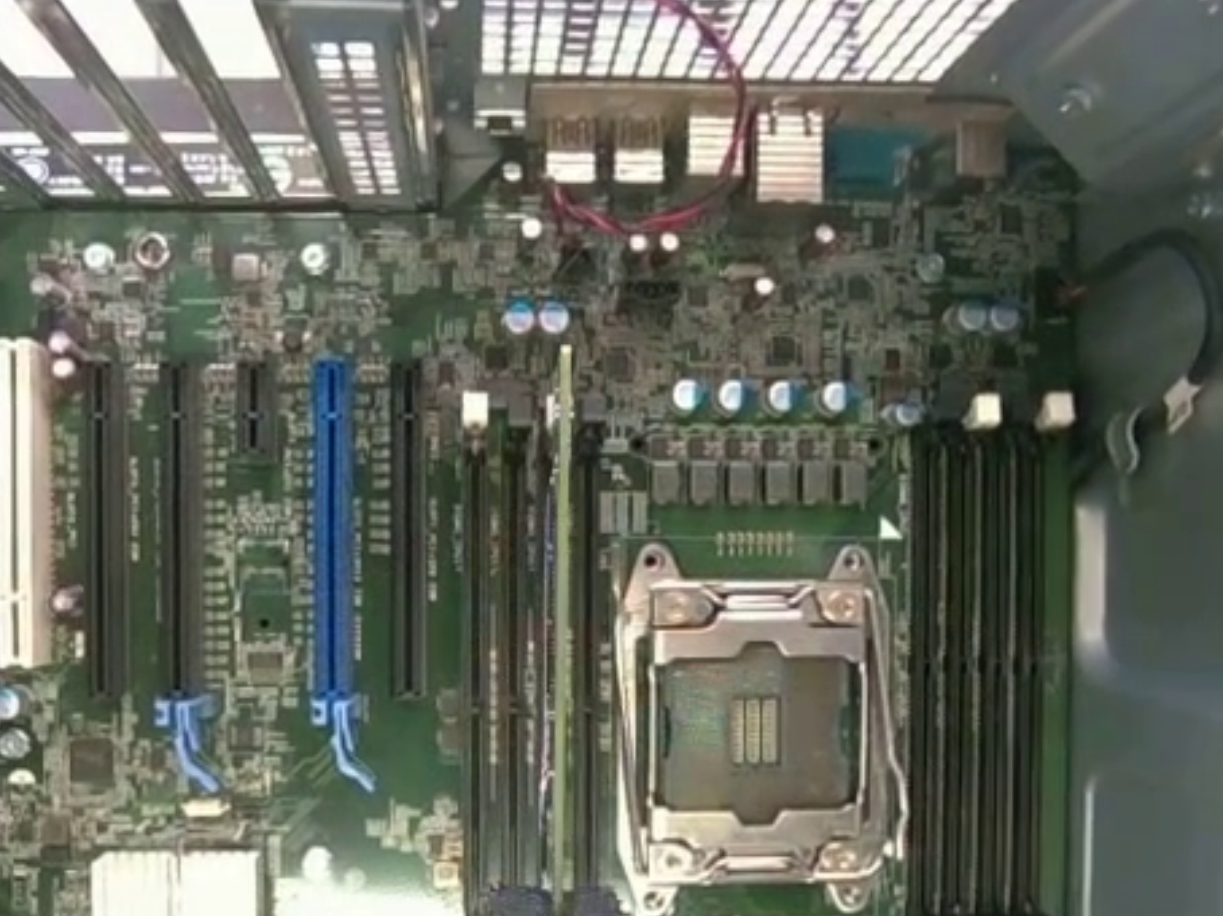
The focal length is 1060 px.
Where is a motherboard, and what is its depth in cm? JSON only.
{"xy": [389, 569], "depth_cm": 29.3}
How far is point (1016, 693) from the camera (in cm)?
29.9
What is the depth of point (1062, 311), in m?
0.300
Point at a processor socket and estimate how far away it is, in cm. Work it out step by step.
Pixel: (761, 771)
Edges: (757, 581), (762, 883)
Span in the image = sqrt((762 - 757)^2 + (883 - 581)^2) = 302 px
Real span: about 8.4 cm
Distance = focal length * real span / span in the image = 1060 * 8.4 / 302 = 29.5 cm
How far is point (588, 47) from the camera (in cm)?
24.2
